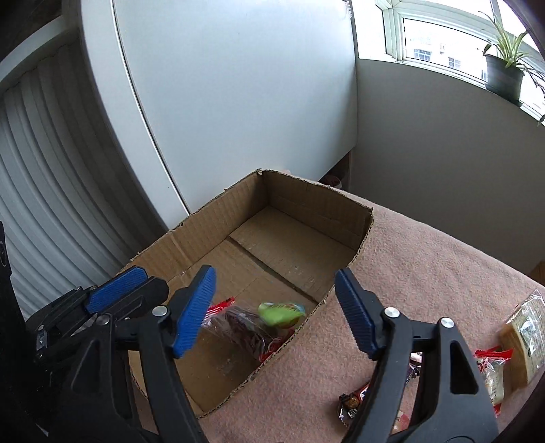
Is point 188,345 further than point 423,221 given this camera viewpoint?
No

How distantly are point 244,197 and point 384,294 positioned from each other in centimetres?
20.8

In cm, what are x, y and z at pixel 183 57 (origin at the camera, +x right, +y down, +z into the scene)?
(-11.1, -19.4, 18.6)

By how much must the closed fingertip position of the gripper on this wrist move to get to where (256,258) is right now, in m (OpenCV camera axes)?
(-0.021, 0.015, 0.116)

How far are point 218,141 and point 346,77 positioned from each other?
45.7 centimetres

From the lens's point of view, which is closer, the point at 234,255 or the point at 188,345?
the point at 188,345

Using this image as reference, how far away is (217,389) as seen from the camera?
0.448ft

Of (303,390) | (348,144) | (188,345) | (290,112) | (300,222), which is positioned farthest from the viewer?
(348,144)

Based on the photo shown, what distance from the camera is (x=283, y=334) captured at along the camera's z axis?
6.08 inches

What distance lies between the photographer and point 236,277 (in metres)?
0.230

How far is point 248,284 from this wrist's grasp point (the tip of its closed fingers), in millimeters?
104

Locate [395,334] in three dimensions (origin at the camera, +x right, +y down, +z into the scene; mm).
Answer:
(45, 44, 58)

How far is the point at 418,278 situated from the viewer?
0.187 meters

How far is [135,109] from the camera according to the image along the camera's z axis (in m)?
0.171

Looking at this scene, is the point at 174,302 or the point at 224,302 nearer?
the point at 174,302

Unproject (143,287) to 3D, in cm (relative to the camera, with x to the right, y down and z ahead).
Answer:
(-8.0, 4.5, 10.6)

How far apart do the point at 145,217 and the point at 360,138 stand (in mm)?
693

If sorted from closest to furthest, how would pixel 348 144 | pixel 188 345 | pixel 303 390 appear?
pixel 188 345 < pixel 303 390 < pixel 348 144

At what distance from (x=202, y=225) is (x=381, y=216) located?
9.22 inches

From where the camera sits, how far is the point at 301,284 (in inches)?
8.23

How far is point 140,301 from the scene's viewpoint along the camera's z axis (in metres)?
0.098

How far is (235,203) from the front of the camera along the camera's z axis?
26.9 cm

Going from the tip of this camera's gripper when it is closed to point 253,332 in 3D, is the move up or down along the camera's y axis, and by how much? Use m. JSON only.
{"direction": "down", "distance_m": 0.062}

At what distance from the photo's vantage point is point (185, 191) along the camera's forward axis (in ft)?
0.900

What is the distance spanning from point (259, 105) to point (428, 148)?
1.779 ft

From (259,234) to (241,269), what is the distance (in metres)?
0.054

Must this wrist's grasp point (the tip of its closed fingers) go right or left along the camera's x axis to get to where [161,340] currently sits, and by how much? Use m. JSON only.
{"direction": "left", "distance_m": 0.041}
